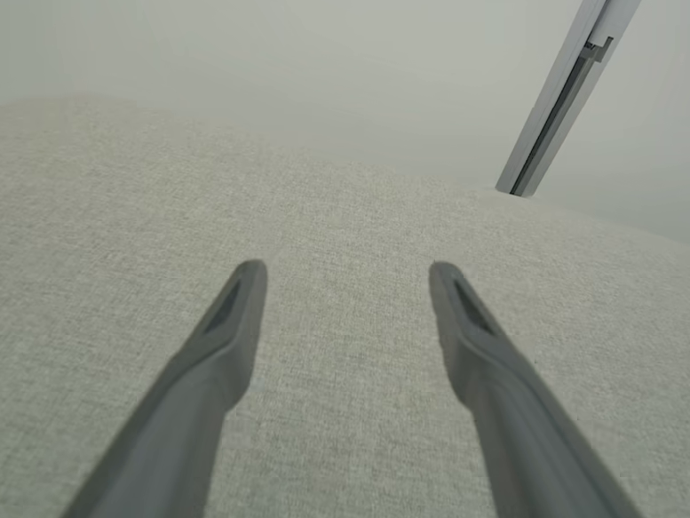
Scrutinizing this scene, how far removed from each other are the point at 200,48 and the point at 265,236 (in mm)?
517

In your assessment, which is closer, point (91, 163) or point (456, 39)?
point (91, 163)

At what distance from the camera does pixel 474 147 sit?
0.70 metres

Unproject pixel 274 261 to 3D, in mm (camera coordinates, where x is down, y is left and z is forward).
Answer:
(1, 40, 252)

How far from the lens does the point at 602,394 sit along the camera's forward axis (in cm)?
21.9

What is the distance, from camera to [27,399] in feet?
0.54

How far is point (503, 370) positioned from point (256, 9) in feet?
2.20

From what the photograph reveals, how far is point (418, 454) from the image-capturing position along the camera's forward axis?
17.7 centimetres

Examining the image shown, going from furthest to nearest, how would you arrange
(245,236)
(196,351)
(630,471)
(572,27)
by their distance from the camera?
(572,27), (245,236), (630,471), (196,351)

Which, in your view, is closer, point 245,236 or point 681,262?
point 245,236

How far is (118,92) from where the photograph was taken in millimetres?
710

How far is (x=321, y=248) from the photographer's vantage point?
0.888 feet

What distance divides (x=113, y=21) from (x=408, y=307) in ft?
2.20

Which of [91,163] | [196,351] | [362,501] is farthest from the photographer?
[91,163]

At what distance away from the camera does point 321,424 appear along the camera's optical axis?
0.18m

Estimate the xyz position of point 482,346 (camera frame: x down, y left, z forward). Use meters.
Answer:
(0.016, -0.025, 0.077)

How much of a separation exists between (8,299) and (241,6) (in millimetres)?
557

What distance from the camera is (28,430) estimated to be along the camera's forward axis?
15.7cm

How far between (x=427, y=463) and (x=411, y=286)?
0.343ft

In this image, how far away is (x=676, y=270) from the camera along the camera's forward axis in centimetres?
34.4

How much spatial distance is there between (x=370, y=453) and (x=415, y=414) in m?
0.03

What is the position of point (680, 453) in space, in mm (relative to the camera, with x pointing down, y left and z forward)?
(94, -161, 200)
